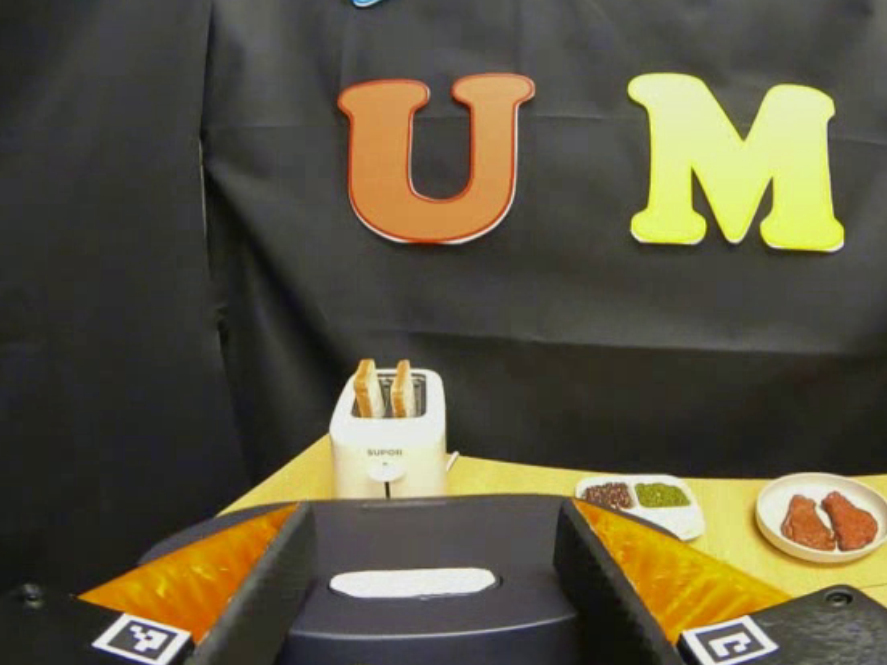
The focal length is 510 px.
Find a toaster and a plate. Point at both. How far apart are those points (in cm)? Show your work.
Toaster: at (389, 434), depth ≈ 48.3 cm
Plate: at (825, 518), depth ≈ 45.6 cm
Difference in the image plane ≈ 54.2 cm
Depth difference = 48.3 - 45.6 = 2.7 cm
Total distance = √(difference in the image plane² + depth difference²) = √(54.2² + 2.7²) = 54.3 cm
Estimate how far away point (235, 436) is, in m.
0.89
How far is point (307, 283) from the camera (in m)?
0.80
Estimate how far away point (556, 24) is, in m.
0.67
